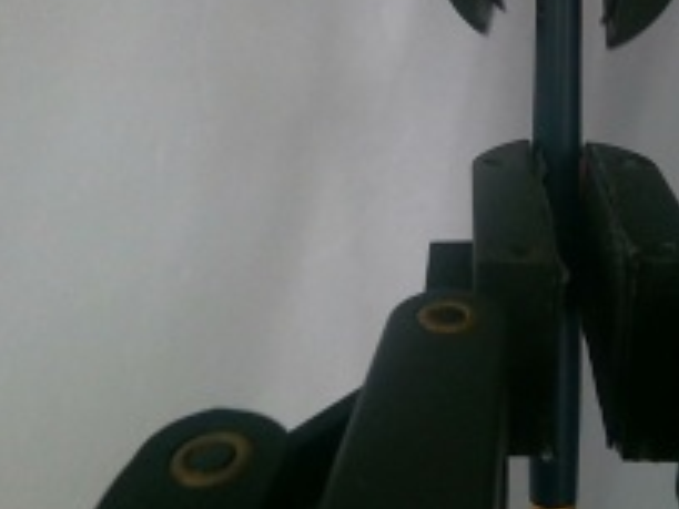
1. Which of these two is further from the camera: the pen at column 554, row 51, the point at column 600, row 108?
point at column 600, row 108
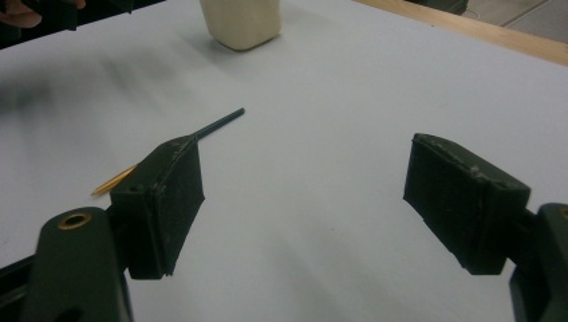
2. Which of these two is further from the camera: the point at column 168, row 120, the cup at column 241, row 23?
cup at column 241, row 23
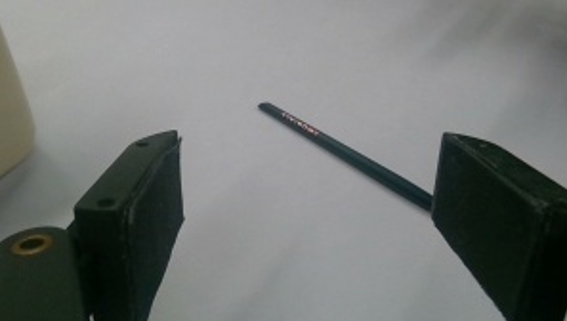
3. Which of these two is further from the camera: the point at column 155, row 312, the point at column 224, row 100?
point at column 224, row 100
